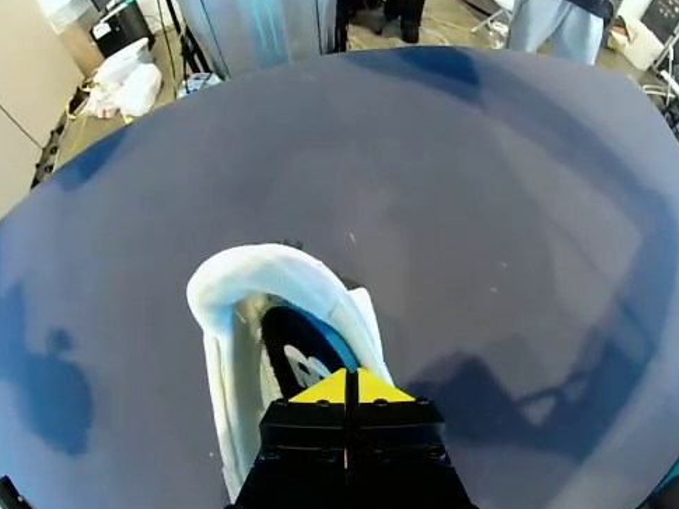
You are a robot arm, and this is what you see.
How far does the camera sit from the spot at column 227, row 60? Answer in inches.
approx. 21.4 inches
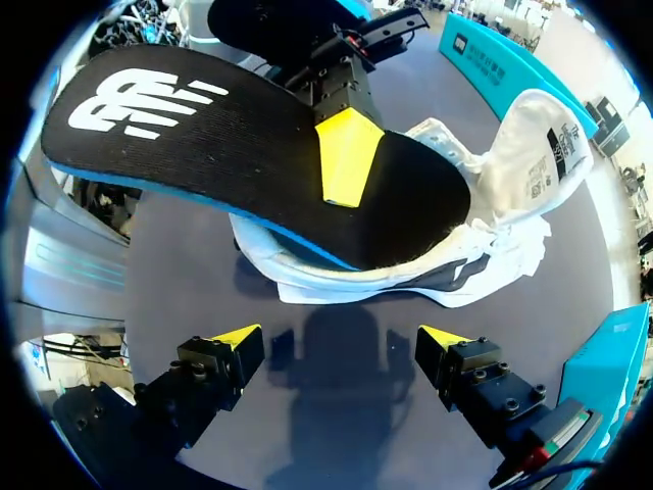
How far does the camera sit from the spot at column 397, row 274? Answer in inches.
approx. 4.1 inches
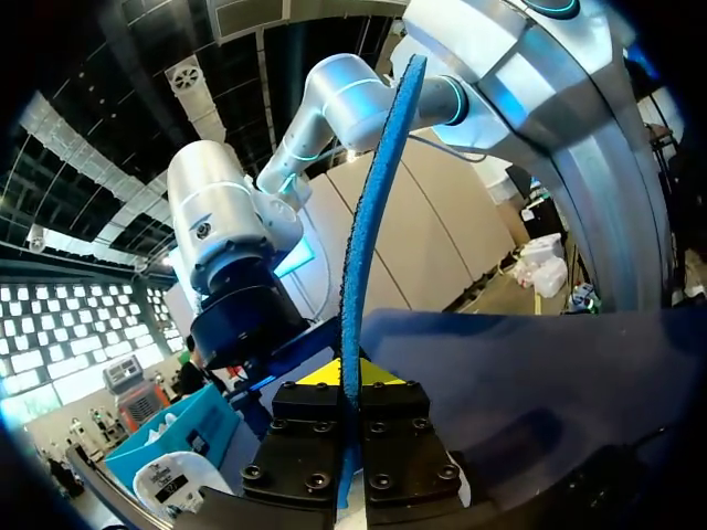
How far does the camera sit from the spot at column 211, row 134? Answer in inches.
approx. 132.7 inches
